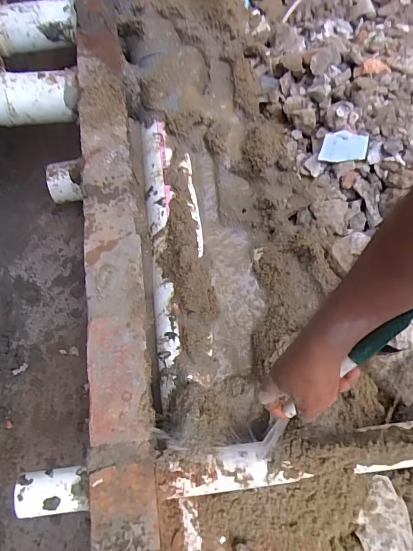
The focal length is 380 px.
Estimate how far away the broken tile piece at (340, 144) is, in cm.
71.3
